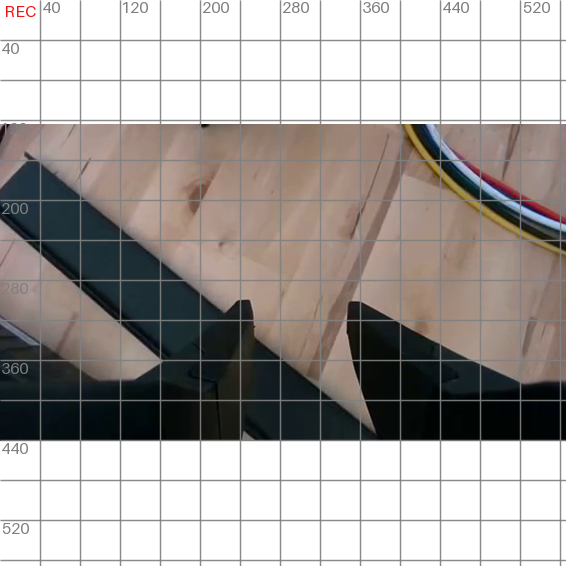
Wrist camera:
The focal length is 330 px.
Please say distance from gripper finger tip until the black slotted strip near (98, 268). around 19.4 cm
